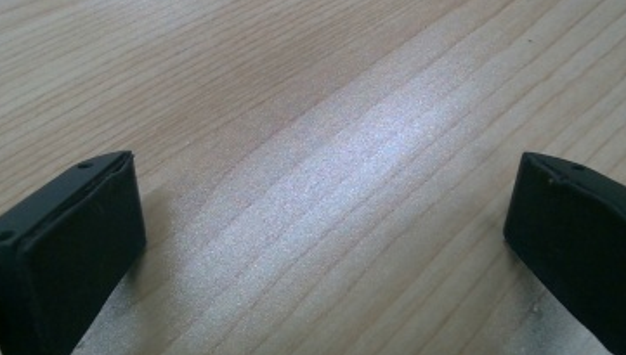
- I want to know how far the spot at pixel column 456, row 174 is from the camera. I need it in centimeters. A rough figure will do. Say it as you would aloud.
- eleven centimetres
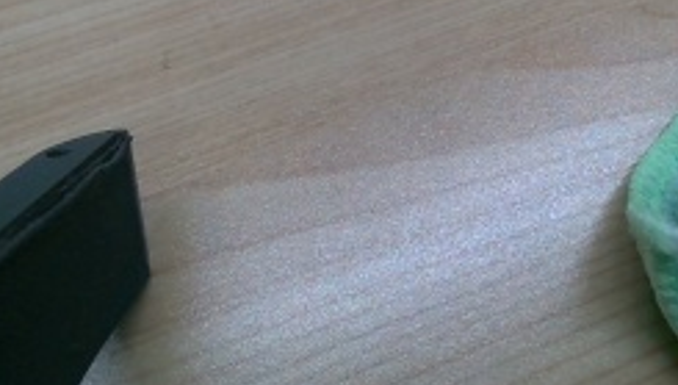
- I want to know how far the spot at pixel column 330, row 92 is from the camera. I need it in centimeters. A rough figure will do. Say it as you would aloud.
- eleven centimetres
